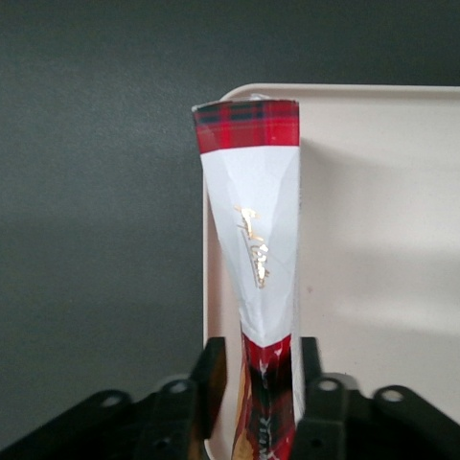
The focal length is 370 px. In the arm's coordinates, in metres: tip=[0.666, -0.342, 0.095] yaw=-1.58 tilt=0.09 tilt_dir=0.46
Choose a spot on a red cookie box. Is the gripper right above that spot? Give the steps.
Red cookie box: at (255, 219)
Going straight down, the gripper lands at: (258, 354)
Error right in the image ≈ 0.002 m
Error up in the image ≈ 0.060 m
Image right, in the arm's axes = (cos(yaw), sin(yaw)) = (cos(-1.58), sin(-1.58)) = (-0.009, -1.000)
Image up, in the arm's axes = (-sin(yaw), cos(yaw)) = (1.000, -0.009)
Move = error right × image right + error up × image up = 0.002 × (-0.009, -1.000) + 0.060 × (1.000, -0.009) = (0.060, -0.003) m
Target = tip + move = (0.666, -0.342) + (0.060, -0.003) = (0.726, -0.345) m
Length of the move = √(0.060² + (-0.003)²) = 0.060 m
Lined up (within 0.02 m)? 0.060 ≥ 0.02, so no
